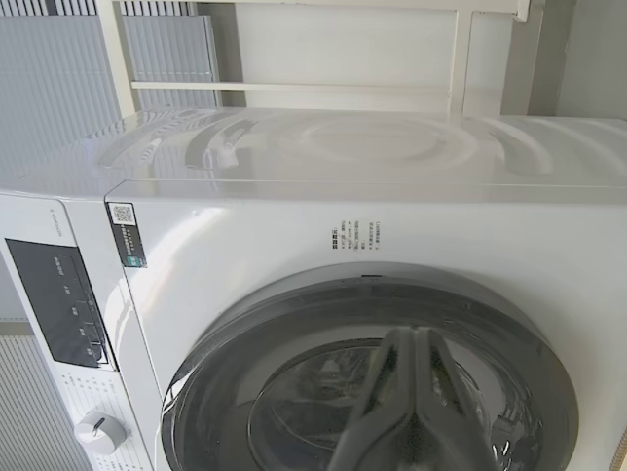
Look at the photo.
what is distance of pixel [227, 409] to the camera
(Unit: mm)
500
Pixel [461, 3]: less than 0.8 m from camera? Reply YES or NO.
NO.
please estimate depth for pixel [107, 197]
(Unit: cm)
44.8
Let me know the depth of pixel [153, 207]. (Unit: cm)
44.2
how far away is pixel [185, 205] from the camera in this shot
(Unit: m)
0.439
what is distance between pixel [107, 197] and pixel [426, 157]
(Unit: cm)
31.7
